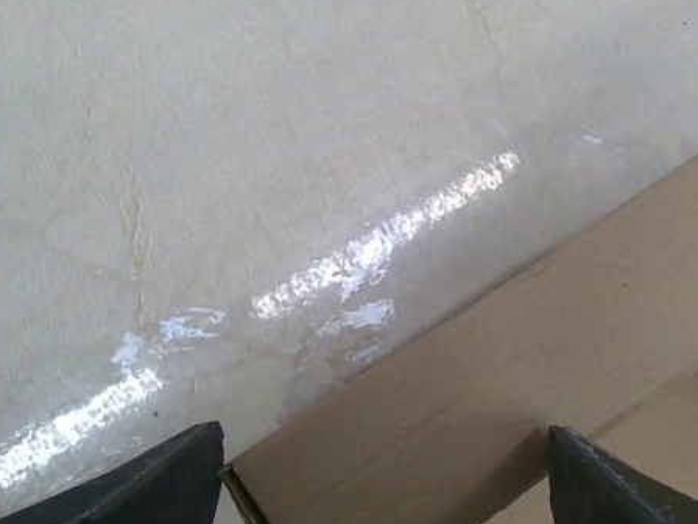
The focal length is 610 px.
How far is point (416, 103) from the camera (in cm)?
25.8
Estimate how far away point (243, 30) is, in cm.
24.4
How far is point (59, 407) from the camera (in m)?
0.23
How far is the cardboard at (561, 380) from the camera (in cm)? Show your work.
True size ≈ 4.5 cm
Edge pixels: (497, 289), (599, 434)
Apparent size = √((599 - 497)² + (434 - 289)²) = 177 px
Depth = focal length × true size / apparent size = 610 × 4.5 / 177 = 15.5 cm
